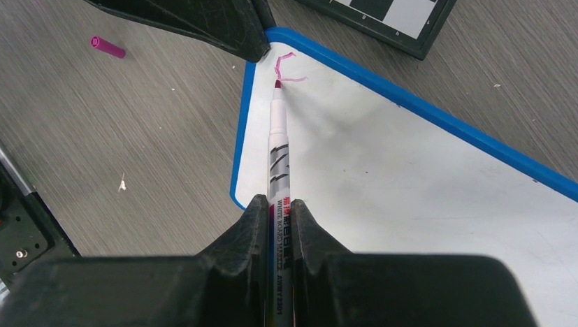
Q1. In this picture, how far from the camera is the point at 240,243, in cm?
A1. It's 8.9 centimeters away.

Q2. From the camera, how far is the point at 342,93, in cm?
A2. Close to 14.7 centimeters.

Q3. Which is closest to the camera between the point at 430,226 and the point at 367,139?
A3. Should be the point at 367,139.

